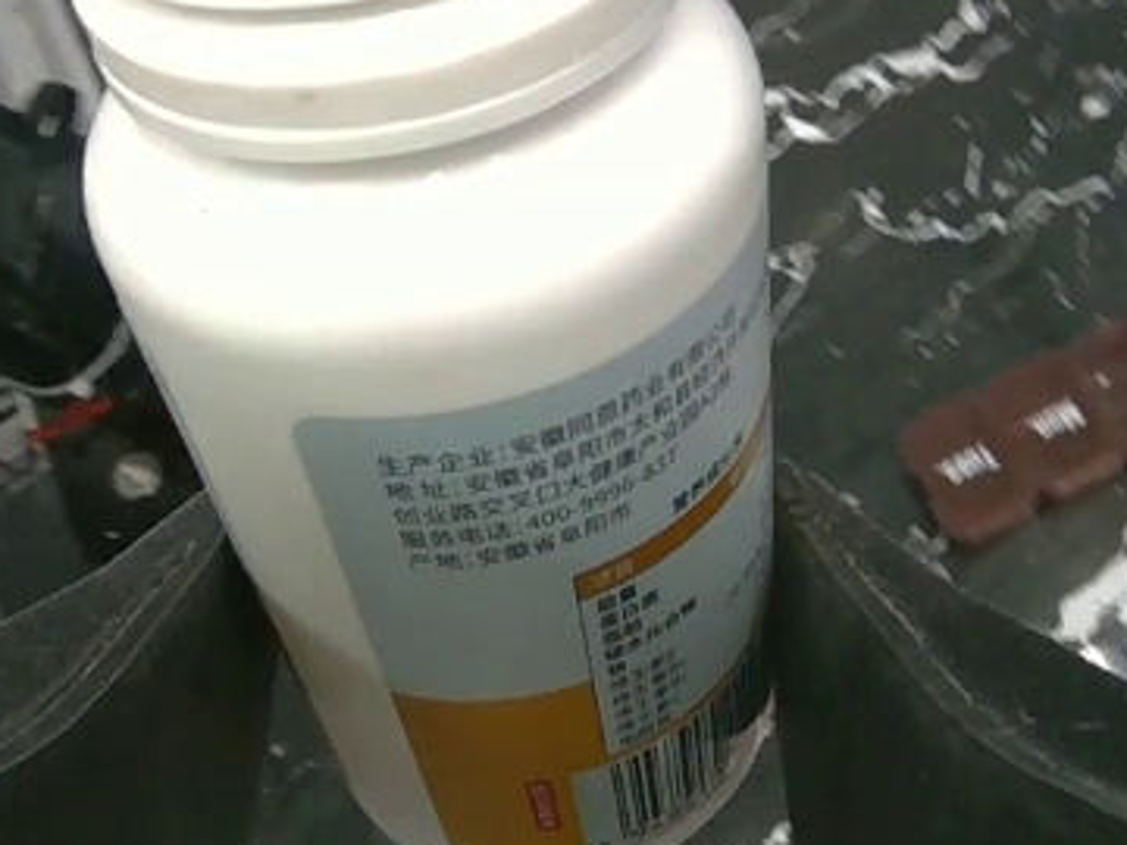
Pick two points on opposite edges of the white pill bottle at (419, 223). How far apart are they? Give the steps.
True size ≈ 4.6 cm
Opposite edges: (92, 223), (765, 223)
Size in pixels = 765 - 92 = 673 px
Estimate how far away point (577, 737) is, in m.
0.12
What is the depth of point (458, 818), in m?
0.12
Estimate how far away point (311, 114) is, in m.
0.08
